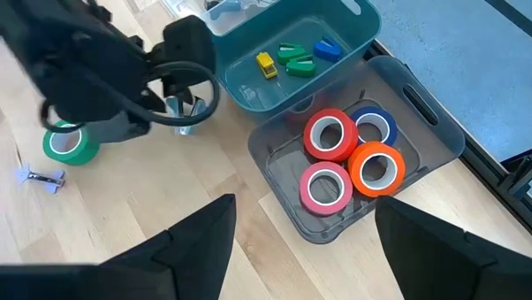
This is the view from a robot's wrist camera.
If the robot grabbed the green tape when it meant to grab the blue roll, did it err to the left or right? -> left
Suppose the green tape is slid to the right in the camera's view while the gripper stays still. Relative to the gripper, is the green tape moving away from it or toward it? -> toward it
To push the blue roll aside, should the gripper travel along the left or right part of the frame? -> right
